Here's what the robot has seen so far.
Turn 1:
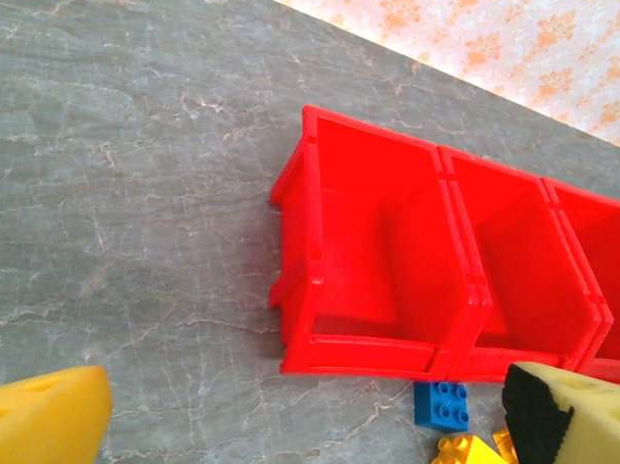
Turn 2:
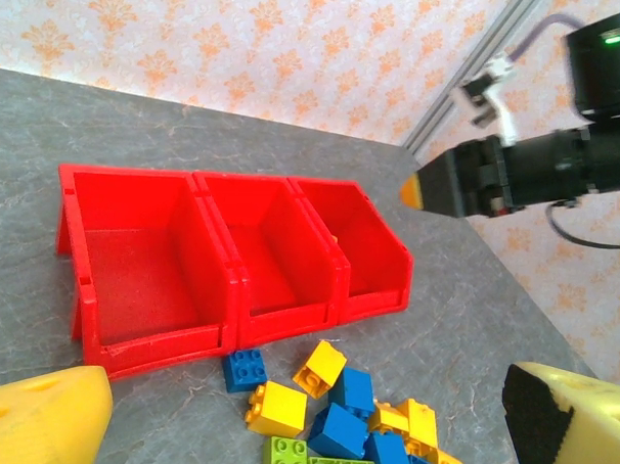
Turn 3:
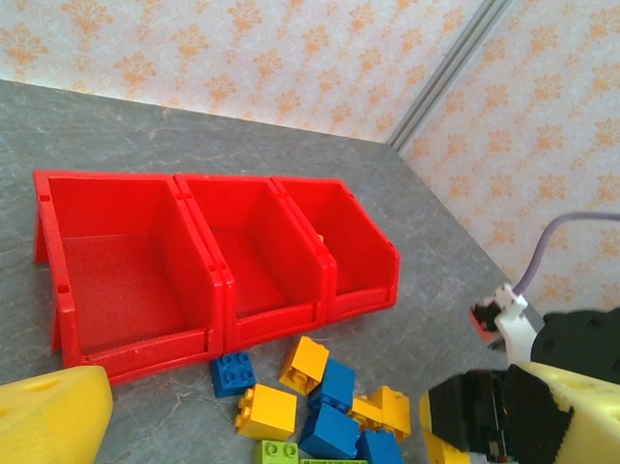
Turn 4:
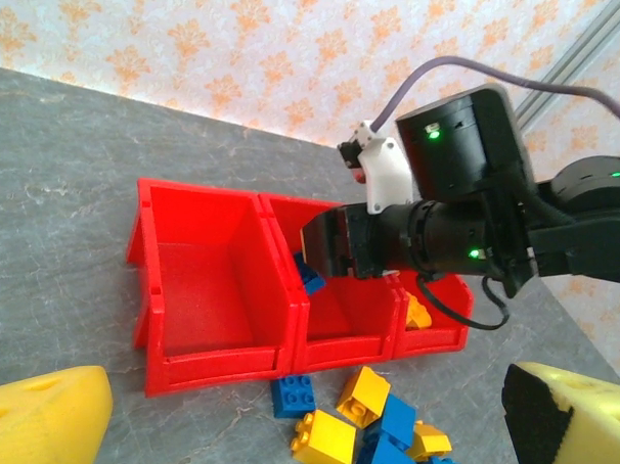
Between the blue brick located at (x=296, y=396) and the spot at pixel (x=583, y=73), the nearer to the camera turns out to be the blue brick located at (x=296, y=396).
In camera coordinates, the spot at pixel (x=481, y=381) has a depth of 49.9 cm.
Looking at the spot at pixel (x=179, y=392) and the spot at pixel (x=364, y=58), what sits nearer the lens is the spot at pixel (x=179, y=392).
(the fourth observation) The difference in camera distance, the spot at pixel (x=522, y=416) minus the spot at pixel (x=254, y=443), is -23.5 cm.
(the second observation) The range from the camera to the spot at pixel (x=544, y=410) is 7.8 cm.
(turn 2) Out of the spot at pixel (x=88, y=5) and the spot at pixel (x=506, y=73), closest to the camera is the spot at pixel (x=506, y=73).
